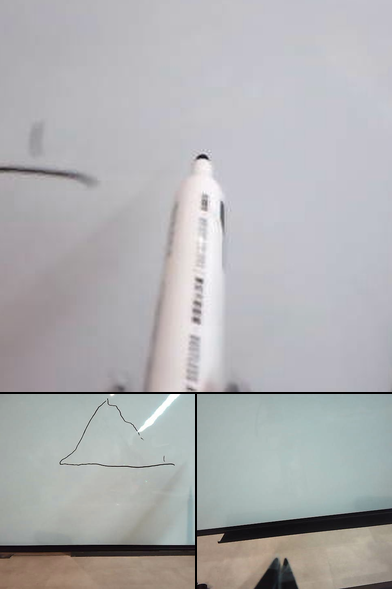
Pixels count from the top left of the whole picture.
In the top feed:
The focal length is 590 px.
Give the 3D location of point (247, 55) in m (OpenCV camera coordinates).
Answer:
(0.023, -0.062, 0.257)

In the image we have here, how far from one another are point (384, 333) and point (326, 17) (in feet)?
0.504

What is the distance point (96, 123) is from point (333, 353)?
0.161 m

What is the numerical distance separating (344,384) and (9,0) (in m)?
0.244

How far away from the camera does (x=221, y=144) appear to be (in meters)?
0.272

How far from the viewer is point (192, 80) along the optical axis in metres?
0.265

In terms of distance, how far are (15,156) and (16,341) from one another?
102 mm

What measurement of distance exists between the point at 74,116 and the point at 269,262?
4.57 inches

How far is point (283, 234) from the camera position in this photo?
280mm

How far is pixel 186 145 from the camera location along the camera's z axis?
275 mm

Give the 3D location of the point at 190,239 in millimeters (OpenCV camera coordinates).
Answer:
(-1, 10, 134)

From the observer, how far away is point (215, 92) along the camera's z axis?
26.5 cm

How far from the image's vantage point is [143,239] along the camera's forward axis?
29.3cm

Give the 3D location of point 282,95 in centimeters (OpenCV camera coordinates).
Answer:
(3.9, -4.5, 26.0)

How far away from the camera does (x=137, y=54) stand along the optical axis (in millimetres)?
265

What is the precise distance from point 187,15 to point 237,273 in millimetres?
125

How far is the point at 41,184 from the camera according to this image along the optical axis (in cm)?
29.3

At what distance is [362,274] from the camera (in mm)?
280
